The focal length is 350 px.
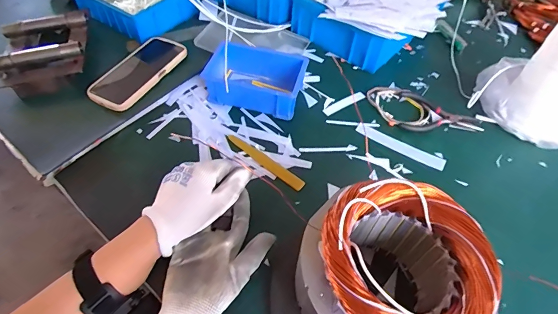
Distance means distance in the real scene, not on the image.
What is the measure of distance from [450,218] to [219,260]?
0.221m

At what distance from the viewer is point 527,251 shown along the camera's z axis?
43.5 centimetres

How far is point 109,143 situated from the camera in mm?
501

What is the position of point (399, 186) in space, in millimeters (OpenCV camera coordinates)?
(99, 24, 296)

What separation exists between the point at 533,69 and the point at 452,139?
13.6 cm

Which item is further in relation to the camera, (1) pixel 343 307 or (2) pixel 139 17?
(2) pixel 139 17

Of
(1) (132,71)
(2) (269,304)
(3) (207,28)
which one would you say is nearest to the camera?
(2) (269,304)

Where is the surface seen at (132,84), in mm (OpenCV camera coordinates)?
(-239, -119, 556)

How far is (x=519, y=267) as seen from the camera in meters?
0.425

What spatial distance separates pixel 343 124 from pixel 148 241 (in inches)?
12.62

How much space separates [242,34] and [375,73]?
0.248m

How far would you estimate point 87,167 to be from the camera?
1.602 ft

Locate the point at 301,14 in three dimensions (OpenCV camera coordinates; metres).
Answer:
(0.041, -0.262, 0.637)

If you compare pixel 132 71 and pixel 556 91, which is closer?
pixel 556 91

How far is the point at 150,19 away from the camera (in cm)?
60.2

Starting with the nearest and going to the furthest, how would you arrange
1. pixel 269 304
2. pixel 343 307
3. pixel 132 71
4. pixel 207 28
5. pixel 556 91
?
pixel 343 307 → pixel 269 304 → pixel 556 91 → pixel 132 71 → pixel 207 28

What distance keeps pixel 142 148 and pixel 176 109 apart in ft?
0.266

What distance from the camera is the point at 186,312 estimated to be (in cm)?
34.3

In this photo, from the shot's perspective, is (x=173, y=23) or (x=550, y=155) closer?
(x=550, y=155)

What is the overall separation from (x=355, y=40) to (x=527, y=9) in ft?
1.441

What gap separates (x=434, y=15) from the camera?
53.0 centimetres

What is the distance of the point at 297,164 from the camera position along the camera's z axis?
0.493 m

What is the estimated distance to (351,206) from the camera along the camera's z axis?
0.933 feet
